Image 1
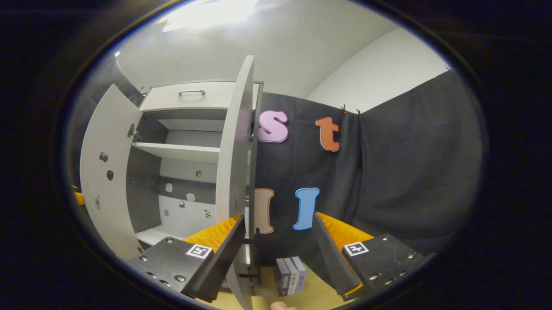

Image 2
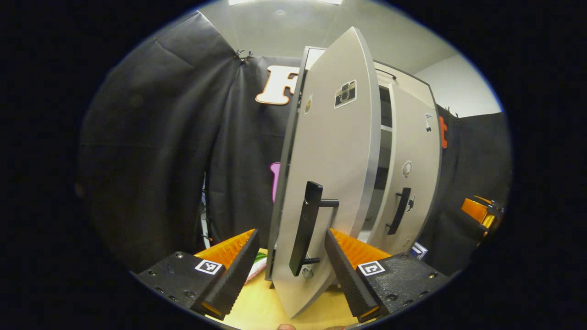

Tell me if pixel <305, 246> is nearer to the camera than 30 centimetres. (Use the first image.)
No
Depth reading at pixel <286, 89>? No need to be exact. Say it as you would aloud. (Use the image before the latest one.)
Two hundred two centimetres
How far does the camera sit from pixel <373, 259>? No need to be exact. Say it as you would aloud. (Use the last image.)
Seven centimetres
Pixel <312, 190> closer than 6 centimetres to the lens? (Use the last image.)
No
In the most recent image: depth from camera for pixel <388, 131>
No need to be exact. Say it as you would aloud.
Thirty-nine centimetres
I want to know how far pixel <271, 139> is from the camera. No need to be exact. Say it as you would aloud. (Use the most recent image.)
Seventy-one centimetres
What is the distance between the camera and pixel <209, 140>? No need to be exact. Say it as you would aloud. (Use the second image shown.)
Sixty-three centimetres
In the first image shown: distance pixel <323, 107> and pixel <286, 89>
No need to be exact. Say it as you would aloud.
One hundred thirty-eight centimetres
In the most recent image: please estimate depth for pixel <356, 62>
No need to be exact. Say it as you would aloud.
Twelve centimetres
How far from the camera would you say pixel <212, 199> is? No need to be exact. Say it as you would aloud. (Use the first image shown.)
Sixty-four centimetres
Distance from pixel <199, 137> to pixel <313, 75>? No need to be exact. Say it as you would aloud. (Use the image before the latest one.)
One hundred eighty-three centimetres
